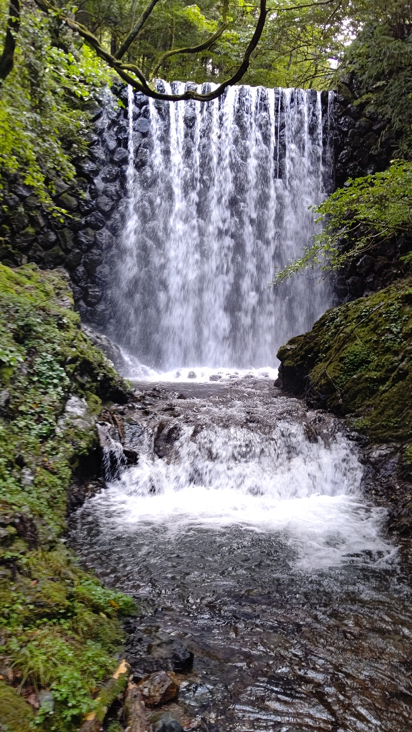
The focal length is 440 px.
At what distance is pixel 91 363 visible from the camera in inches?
333

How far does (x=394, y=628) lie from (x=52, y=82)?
980 centimetres

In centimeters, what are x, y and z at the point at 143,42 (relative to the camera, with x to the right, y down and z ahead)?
(-282, -1474, 1992)

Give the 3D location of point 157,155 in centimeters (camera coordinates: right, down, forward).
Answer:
(-178, -776, 1612)

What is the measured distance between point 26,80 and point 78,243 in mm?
6633

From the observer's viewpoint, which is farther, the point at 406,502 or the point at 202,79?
the point at 202,79

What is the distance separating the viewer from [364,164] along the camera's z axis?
51.5 feet

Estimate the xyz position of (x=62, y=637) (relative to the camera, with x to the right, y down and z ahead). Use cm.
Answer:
(-86, 164, 264)

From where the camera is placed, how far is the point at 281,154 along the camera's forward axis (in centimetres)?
1650

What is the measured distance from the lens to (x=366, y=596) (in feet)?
12.5

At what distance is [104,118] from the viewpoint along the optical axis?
1560cm

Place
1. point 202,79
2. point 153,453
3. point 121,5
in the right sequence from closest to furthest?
point 153,453, point 121,5, point 202,79

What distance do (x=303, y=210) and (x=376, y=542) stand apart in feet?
46.2

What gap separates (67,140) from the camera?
1388 cm

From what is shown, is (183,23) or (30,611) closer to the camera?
(30,611)

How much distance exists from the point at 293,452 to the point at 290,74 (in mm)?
21169

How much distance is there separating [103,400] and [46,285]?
2678 millimetres

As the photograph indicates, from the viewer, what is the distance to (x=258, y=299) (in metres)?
15.9

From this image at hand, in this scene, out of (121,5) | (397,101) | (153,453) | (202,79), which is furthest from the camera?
(202,79)

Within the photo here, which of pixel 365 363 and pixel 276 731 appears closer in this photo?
pixel 276 731

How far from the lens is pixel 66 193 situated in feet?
47.0

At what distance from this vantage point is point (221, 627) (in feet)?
11.1

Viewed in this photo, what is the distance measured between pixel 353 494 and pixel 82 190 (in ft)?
42.1
